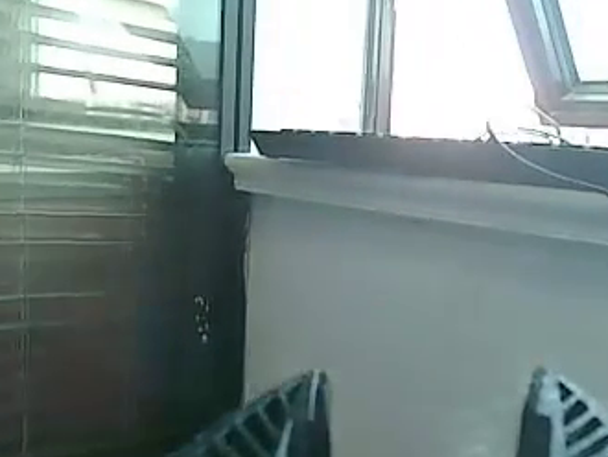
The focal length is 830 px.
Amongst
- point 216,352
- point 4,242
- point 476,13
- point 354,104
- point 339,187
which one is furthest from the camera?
point 476,13

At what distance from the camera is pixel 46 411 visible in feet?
2.364

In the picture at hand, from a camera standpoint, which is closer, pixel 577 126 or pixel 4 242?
pixel 4 242

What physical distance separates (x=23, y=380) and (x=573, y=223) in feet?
1.543

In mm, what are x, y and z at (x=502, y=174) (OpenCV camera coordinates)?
(120, -33, 494)

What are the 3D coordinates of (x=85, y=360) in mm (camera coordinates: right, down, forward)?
(-186, 113, 736)

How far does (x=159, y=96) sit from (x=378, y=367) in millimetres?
309

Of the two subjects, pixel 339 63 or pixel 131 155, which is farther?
pixel 339 63

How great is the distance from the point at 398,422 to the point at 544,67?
53.5 centimetres

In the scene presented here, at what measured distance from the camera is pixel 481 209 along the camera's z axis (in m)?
0.521

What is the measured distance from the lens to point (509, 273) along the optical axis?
54.0cm

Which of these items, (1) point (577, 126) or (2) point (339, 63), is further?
(1) point (577, 126)

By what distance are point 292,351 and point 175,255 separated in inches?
5.57

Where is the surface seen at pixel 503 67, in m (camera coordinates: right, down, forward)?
(0.242, -0.196, 0.992)

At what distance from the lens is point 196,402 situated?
2.580 ft

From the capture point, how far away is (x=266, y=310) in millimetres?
761

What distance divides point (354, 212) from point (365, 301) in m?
0.071

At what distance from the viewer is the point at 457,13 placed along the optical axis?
931 millimetres

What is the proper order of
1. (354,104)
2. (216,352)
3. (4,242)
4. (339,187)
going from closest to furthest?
(339,187), (4,242), (216,352), (354,104)

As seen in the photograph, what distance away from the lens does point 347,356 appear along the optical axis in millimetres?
677

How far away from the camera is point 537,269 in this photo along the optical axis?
1.712 ft

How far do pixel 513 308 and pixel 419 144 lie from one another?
12.5 cm

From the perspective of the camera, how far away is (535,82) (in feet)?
3.244
